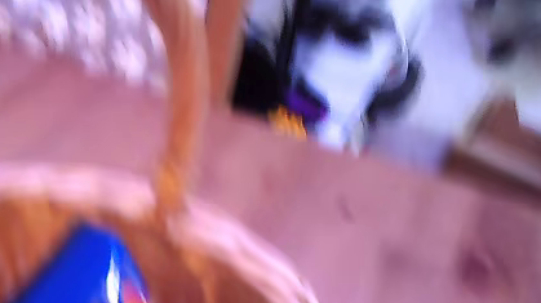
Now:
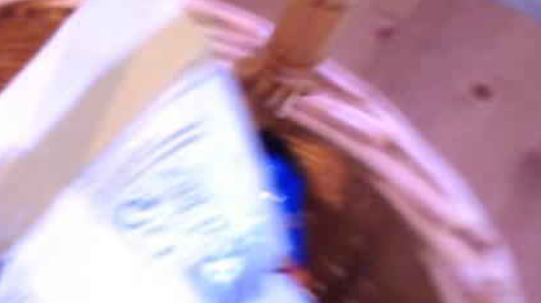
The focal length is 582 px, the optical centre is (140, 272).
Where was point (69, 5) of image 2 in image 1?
[27, 196]
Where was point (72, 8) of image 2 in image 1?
[30, 197]
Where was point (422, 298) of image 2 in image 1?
out of view
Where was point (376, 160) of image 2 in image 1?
[235, 261]
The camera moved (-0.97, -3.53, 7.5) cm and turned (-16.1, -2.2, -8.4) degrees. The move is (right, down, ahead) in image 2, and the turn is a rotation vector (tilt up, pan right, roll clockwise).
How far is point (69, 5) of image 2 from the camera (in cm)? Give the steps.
Match in image 1: (27, 196)
Lens distortion: small
Corrected for the turn = (27, 196) rotated by (16.1, 2.2, 8.4) degrees = (67, 4)
Shift in x = 67 - 69 = -2 px, too small to triangulate
Depth ≈ 18.5 cm
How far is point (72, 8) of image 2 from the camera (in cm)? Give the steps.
Match in image 1: (30, 197)
Lens distortion: small
Corrected for the turn = (30, 197) rotated by (16.1, 2.2, 8.4) degrees = (70, 6)
Shift in x = 70 - 72 = -2 px, too small to triangulate
Depth ≈ 18.6 cm
